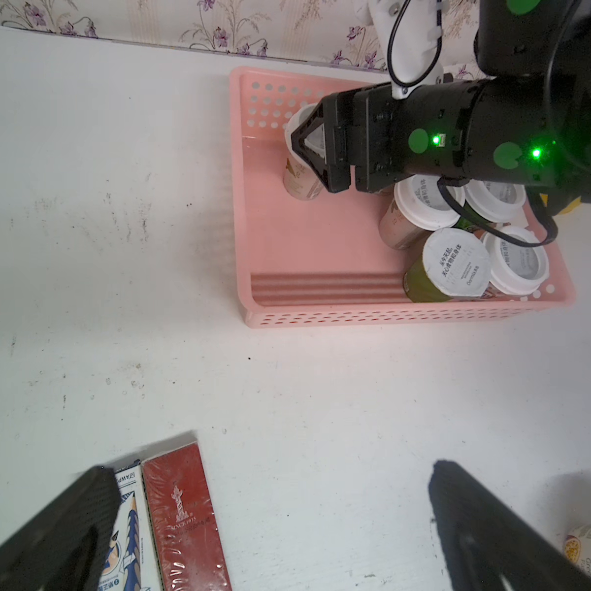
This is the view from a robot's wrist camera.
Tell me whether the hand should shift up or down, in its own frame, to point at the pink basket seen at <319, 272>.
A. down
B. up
A.
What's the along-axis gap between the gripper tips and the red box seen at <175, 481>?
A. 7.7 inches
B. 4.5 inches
B.
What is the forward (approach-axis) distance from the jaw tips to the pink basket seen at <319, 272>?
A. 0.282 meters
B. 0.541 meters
A.
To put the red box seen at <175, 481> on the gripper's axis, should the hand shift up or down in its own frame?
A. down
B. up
A.
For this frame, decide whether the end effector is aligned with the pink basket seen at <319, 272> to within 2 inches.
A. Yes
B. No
B.
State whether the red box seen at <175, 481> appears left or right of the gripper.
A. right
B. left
B.
